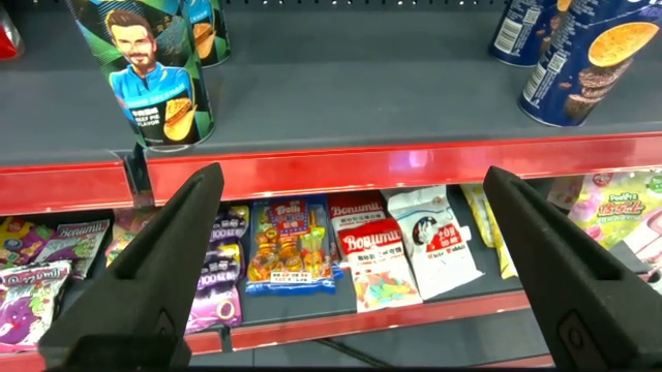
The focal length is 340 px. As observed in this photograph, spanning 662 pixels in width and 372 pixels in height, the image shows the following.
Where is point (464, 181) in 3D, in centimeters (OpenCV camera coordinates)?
(12.9, -1.2, 32.3)

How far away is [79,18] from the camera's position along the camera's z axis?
0.691 feet

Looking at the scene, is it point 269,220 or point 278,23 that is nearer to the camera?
point 278,23

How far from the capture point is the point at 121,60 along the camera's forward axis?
226 mm

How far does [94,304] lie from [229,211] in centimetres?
65.8

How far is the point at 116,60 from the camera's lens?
0.743 ft

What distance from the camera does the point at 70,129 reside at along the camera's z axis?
0.29 metres

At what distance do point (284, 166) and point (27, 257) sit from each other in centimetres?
63.7

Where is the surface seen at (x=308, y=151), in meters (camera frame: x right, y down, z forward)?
(-0.018, -0.036, 0.293)

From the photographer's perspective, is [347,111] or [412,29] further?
[412,29]

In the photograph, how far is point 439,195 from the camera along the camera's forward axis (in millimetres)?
737

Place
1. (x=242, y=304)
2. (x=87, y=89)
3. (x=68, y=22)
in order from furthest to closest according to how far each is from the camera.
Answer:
1. (x=242, y=304)
2. (x=68, y=22)
3. (x=87, y=89)

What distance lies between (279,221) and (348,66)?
37.5 centimetres

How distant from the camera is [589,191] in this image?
0.64m

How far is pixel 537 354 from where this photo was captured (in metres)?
0.98

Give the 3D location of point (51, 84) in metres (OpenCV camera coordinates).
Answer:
(-0.274, -0.108, 0.336)

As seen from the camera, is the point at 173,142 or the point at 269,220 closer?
the point at 173,142

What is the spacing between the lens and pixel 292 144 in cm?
29.4

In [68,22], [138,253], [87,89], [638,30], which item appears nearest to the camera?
[138,253]

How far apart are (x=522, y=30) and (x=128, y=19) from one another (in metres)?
0.41

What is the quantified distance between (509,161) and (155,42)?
31.0 cm

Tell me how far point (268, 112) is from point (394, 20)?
278 mm

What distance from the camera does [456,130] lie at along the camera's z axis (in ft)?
1.05
